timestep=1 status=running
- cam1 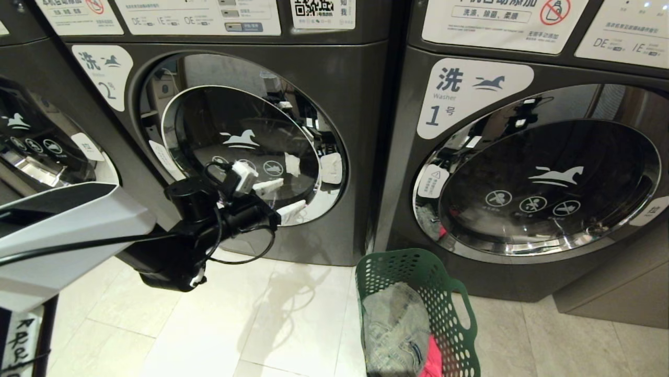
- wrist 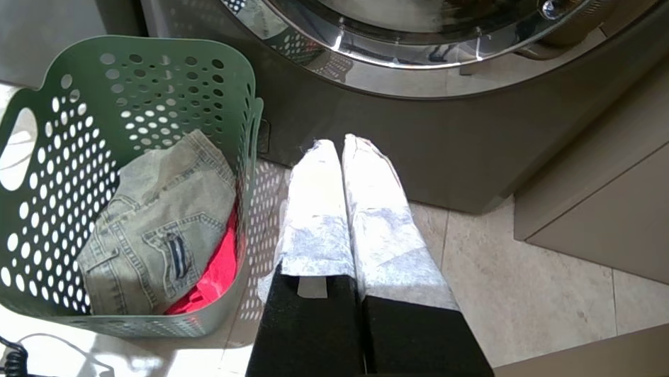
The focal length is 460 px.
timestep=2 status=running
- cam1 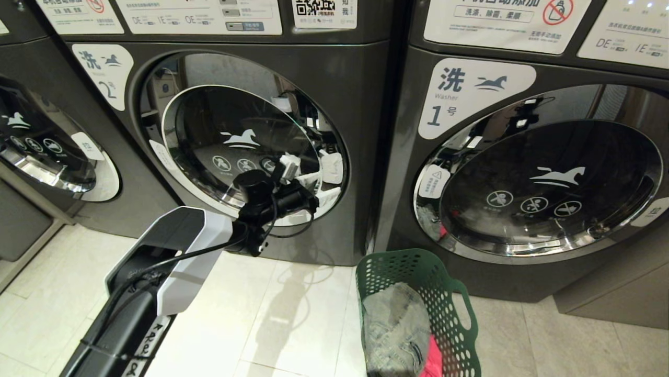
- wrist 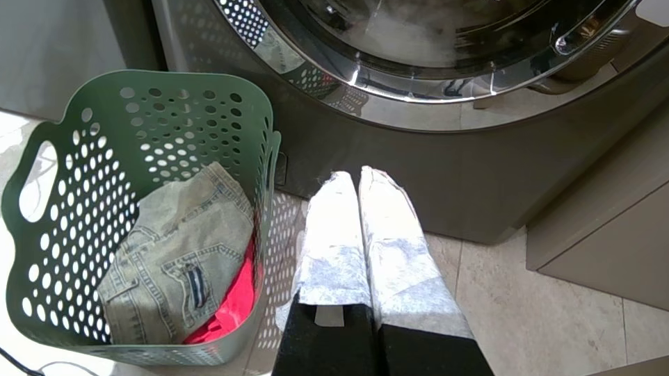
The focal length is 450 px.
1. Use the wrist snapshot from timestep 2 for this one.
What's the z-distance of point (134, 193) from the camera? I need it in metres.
It's 0.779 m away.
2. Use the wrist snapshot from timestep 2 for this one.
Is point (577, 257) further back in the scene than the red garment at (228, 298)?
Yes.
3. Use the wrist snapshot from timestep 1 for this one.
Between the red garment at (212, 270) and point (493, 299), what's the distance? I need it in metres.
My estimate is 0.504 m.
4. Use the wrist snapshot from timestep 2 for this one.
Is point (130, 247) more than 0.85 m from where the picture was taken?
No.
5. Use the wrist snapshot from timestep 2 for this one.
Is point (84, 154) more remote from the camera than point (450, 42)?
Yes.
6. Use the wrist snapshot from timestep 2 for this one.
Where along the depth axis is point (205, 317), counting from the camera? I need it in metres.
Estimated at 0.660 m.
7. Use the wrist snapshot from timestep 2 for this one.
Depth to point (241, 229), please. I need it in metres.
I'd say 0.714 m.
